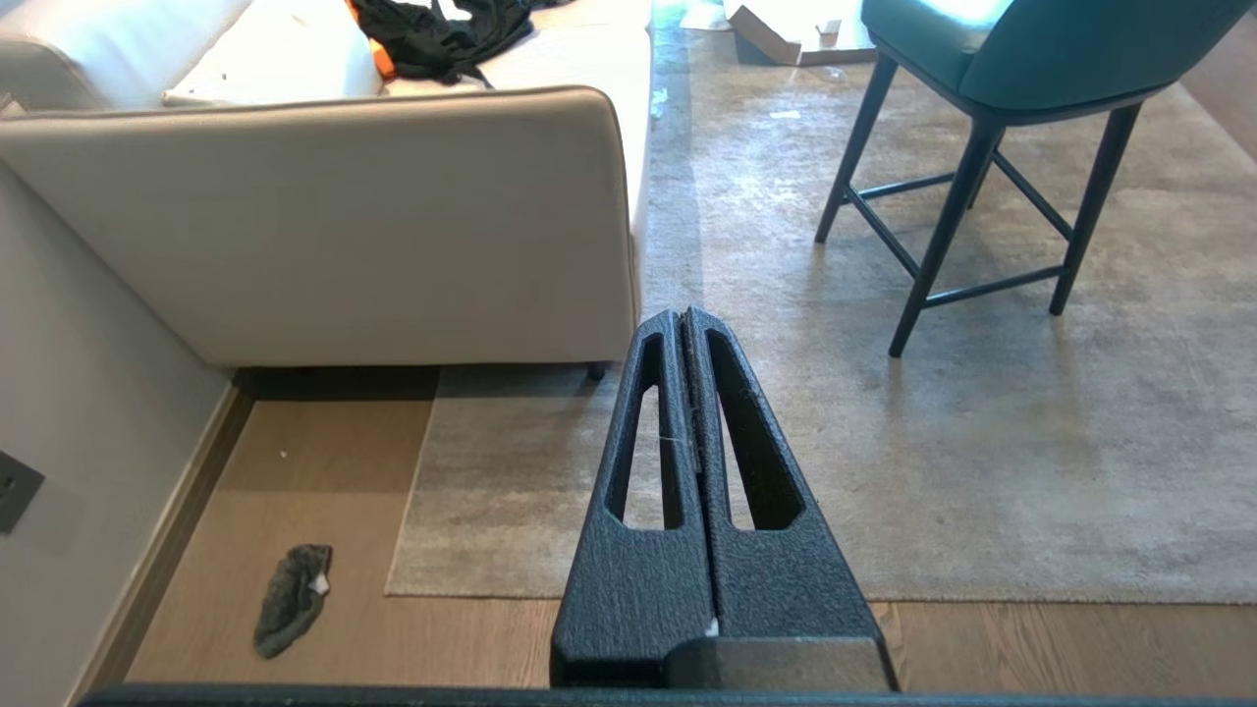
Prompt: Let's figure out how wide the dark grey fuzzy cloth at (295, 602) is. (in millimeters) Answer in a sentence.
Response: The estimated width of the dark grey fuzzy cloth at (295, 602) is 98mm.

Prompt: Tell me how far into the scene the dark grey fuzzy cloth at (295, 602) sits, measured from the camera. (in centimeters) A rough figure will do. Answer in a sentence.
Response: The distance from the camera to the dark grey fuzzy cloth at (295, 602) is 107cm.

